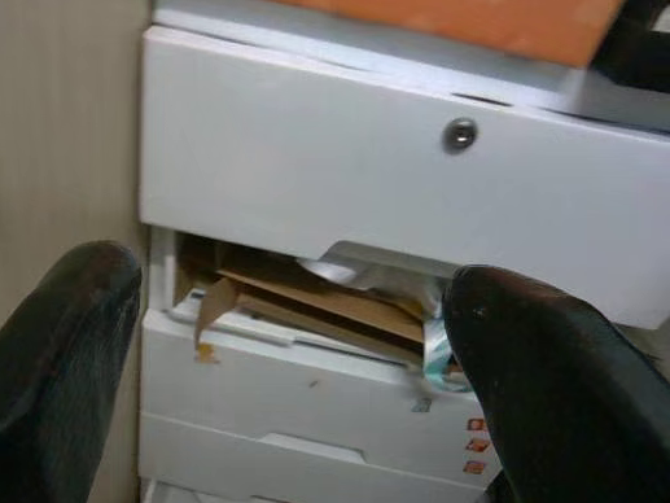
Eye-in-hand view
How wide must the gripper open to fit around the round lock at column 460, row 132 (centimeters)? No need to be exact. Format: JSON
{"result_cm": 2}

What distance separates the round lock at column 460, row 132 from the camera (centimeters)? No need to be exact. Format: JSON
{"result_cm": 35}

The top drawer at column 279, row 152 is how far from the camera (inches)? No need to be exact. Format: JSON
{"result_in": 15}

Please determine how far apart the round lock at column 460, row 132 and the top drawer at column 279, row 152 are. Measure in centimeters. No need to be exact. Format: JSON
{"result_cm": 12}

